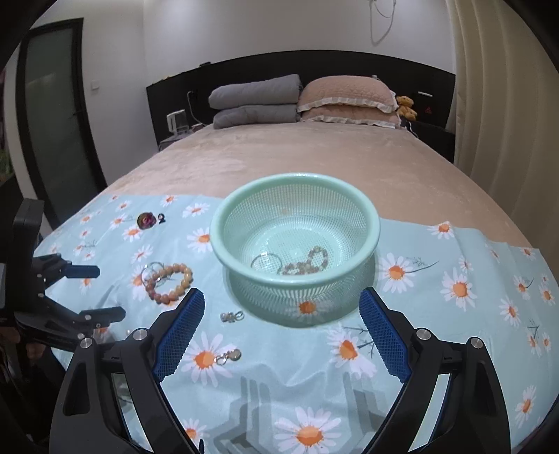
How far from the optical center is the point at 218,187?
0.502m

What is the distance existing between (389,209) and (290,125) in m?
0.993

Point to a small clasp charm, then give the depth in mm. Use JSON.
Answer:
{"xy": [228, 356], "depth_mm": 194}

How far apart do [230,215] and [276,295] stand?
0.419 ft

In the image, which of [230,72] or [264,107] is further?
[230,72]

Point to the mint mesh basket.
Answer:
[297, 184]

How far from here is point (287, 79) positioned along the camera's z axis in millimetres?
1194

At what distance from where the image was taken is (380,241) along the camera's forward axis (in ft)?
1.011

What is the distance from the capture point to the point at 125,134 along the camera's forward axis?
5.164 ft

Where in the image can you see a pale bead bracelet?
(309, 263)

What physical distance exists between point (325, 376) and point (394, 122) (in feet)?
4.742

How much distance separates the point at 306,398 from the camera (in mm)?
154

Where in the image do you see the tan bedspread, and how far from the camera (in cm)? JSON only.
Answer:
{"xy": [297, 153], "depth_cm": 68.0}

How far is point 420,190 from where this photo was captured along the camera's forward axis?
0.441 m

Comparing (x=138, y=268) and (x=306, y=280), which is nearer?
(x=306, y=280)

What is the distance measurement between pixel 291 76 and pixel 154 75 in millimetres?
1612

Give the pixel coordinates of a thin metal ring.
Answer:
(267, 259)

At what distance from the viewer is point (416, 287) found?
0.235 m

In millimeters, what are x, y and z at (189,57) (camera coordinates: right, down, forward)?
(-866, -1703, 1437)

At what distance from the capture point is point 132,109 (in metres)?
1.567

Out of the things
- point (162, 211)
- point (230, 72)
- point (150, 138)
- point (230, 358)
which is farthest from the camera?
point (150, 138)

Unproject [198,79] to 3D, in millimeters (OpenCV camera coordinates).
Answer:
(-747, -1439, 1541)
